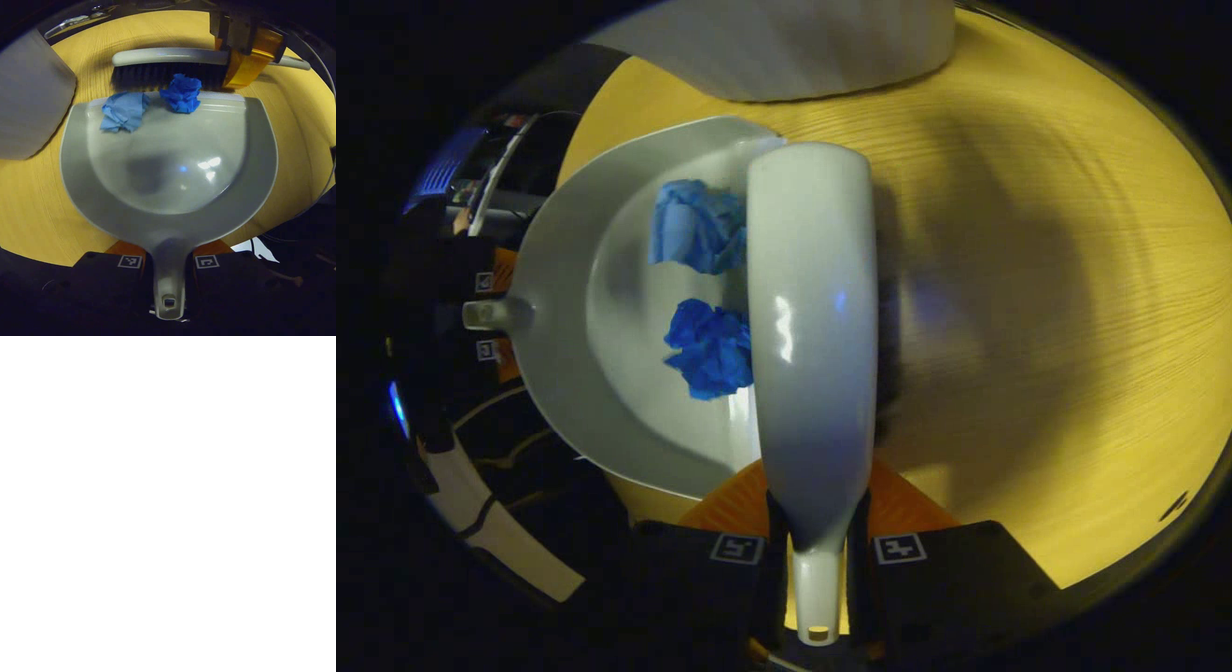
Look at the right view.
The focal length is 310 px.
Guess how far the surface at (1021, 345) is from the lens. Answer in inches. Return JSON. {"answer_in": 4.1}
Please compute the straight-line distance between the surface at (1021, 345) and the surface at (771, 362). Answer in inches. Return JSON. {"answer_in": 4.4}
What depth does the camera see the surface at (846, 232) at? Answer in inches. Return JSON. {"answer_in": 3.1}
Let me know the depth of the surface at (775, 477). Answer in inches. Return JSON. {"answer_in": 3.7}
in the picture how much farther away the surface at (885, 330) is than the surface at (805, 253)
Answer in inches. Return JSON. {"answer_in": 1.9}
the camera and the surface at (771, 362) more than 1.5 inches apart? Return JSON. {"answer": true}
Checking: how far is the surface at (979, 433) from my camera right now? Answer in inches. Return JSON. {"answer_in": 4.7}
